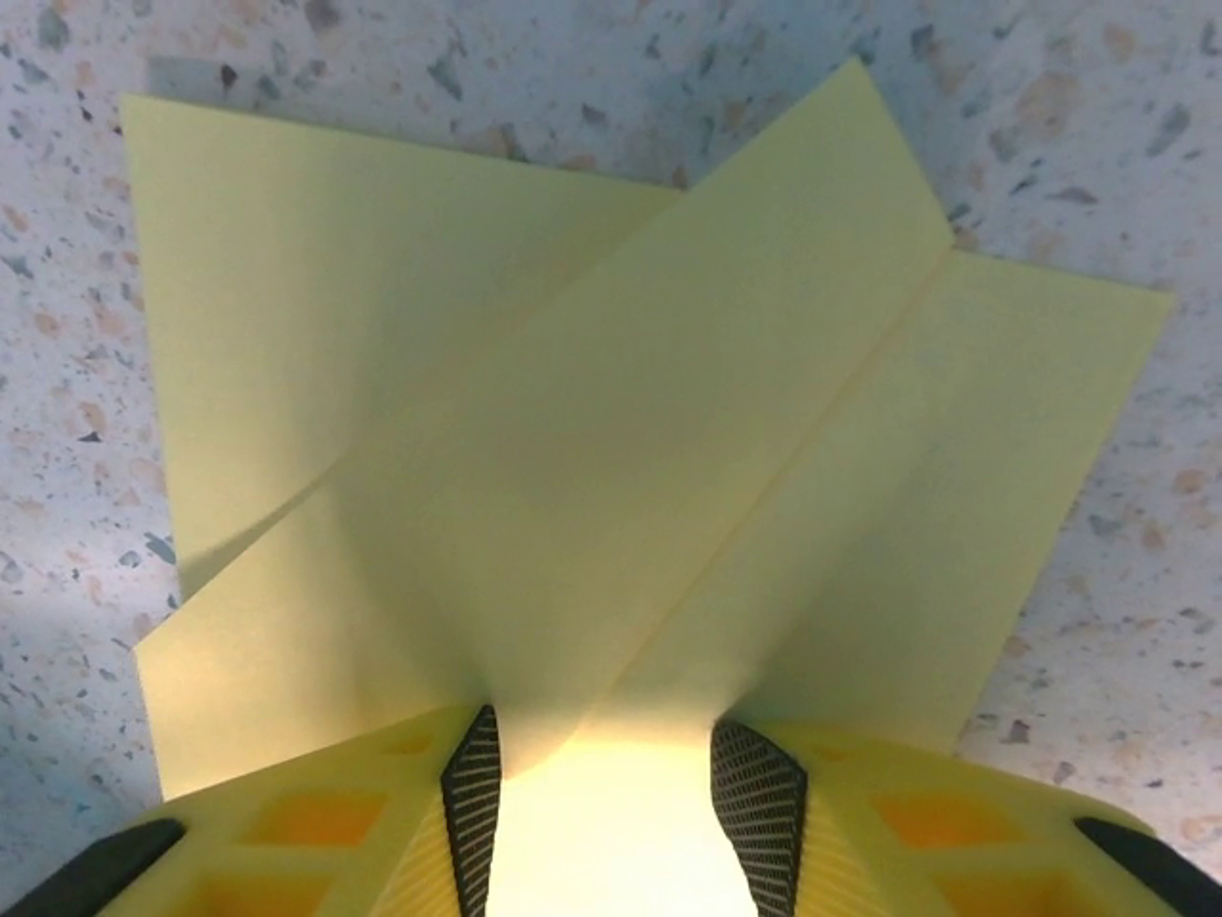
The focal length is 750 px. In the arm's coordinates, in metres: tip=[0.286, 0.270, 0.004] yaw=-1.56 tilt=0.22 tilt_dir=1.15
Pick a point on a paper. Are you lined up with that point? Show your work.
Paper: pixel (701, 459)
Where the gripper would land: (624, 743)
Offset right in the image ≈ 0.008 m
Offset up in the image ≈ 0.039 m
Image right, in the arm's axes = (cos(yaw), sin(yaw)) = (cos(-1.56), sin(-1.56)) = (0.011, -1.000)
Image up, in the arm's axes = (-sin(yaw), cos(yaw)) = (1.000, 0.011)
Move = offset right × image right + offset up × image up = 0.008 × (0.011, -1.000) + 0.039 × (1.000, 0.011) = (0.039, -0.008) m
Goal = tip + move = (0.286, 0.270) + (0.039, -0.008) = (0.325, 0.262) m
Distance to move = √(0.039² + (-0.008)²) = 0.040 m
Lined up (within 0.02 m)? 0.040 ≥ 0.02, so no
